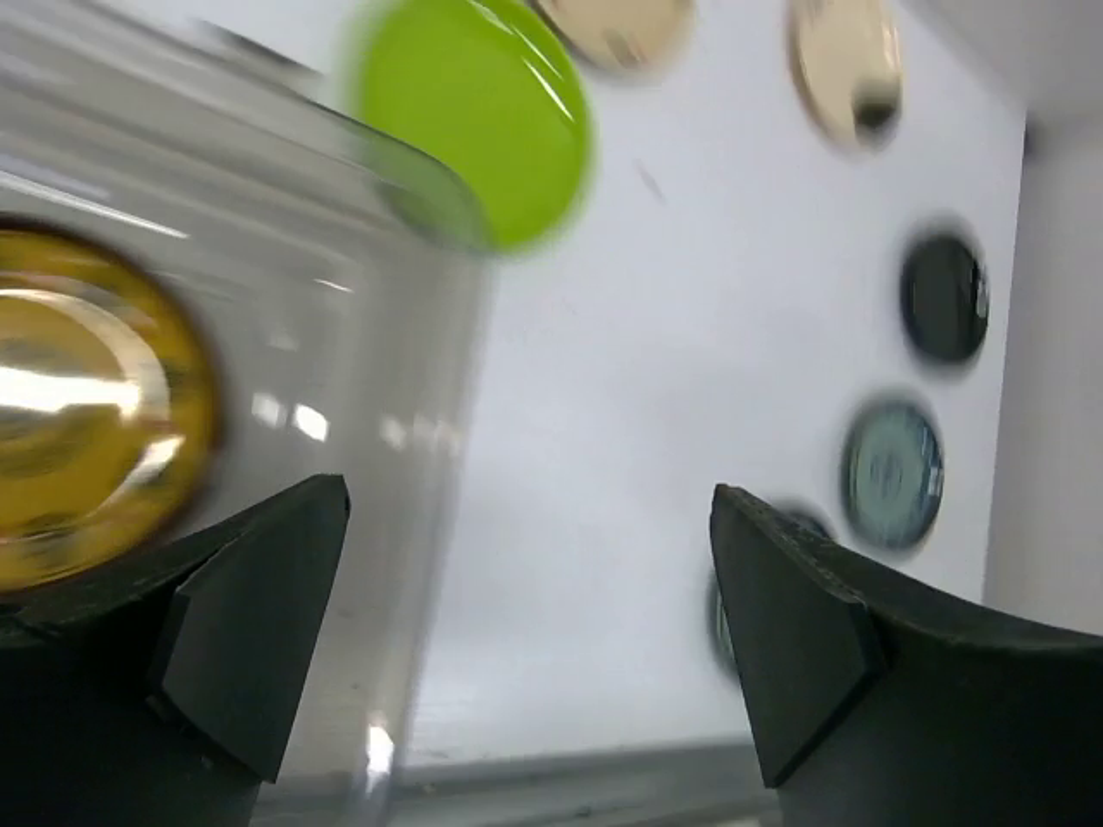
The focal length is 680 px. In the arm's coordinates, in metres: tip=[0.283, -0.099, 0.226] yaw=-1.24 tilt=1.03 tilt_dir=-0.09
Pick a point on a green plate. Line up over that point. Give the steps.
Green plate: at (469, 81)
Spot straight below the gripper: (288, 458)
Offset right in the image ≈ 0.091 m
Offset up in the image ≈ 0.210 m
Image right, in the arm's axes = (cos(yaw), sin(yaw)) = (cos(-1.24), sin(-1.24)) = (0.325, -0.946)
Image up, in the arm's axes = (-sin(yaw), cos(yaw)) = (0.946, 0.325)
Move = offset right × image right + offset up × image up = 0.091 × (0.325, -0.946) + 0.210 × (0.946, 0.325) = (0.228, -0.018) m
New position = tip + move = (0.283, -0.099) + (0.228, -0.018) = (0.511, -0.117) m
Distance to move = √(0.228² + (-0.018)²) = 0.229 m
Lined up to begin with (within 0.02 m)? 0.229 ≥ 0.02, so no
